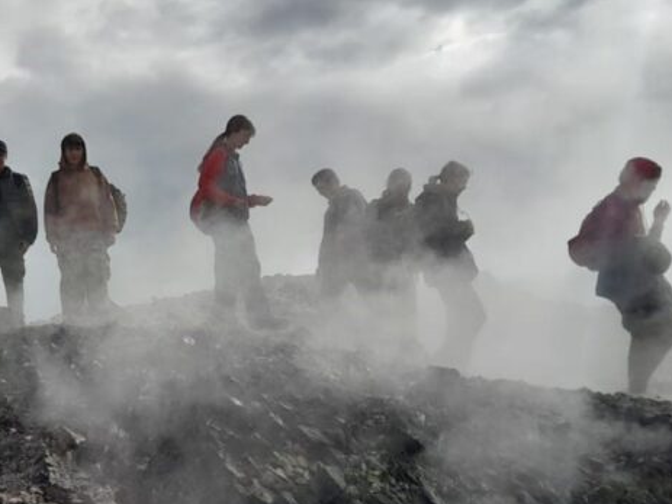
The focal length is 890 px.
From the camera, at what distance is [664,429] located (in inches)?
226

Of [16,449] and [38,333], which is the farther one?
[38,333]

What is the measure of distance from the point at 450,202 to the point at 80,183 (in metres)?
3.21

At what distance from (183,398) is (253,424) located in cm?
49

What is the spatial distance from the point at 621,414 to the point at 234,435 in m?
2.66

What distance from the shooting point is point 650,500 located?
5.20 m

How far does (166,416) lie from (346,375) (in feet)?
4.67

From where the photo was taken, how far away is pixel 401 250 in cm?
818

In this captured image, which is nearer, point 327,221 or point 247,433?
point 247,433

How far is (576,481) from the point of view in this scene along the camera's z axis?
5.32 m

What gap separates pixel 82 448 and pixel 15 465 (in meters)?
0.35

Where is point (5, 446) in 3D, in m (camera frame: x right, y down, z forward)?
(-1.80, 1.06, 4.89)

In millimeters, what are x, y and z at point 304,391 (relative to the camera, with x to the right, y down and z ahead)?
(-205, 900, 5724)

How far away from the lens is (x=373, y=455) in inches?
204

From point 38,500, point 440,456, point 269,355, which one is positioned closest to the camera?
point 38,500

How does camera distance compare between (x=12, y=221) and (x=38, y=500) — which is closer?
(x=38, y=500)

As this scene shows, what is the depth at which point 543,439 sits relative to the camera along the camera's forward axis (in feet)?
18.6

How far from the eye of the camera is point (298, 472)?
193 inches

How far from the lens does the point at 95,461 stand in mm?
4884

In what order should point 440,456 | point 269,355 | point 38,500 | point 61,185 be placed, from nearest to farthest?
point 38,500
point 440,456
point 269,355
point 61,185

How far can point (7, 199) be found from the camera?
766 cm

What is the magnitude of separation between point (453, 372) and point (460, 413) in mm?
553

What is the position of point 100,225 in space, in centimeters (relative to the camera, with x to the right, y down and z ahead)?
(-201, -22, 767)
